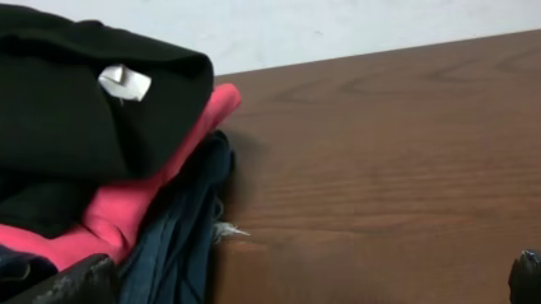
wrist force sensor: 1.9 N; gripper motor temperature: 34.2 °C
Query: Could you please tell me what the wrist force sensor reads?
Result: 1.9 N
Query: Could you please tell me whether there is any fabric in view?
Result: Yes, there is.
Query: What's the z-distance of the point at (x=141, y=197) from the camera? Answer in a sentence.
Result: The camera's distance to the point at (x=141, y=197) comes out to 25.2 centimetres.
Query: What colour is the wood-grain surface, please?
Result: Brown
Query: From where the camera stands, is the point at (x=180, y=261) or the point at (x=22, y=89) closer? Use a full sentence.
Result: Comparing the point at (x=180, y=261) with the point at (x=22, y=89), the nearer to the camera is the point at (x=22, y=89).
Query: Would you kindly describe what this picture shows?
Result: A stack of folded black, pink and dark blue cloth items sits at the left of a brown wood-grain surface, with a pale area behind it.
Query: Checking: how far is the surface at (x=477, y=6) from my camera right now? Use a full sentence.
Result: Measured from the camera, the surface at (x=477, y=6) is 54.5 centimetres away.
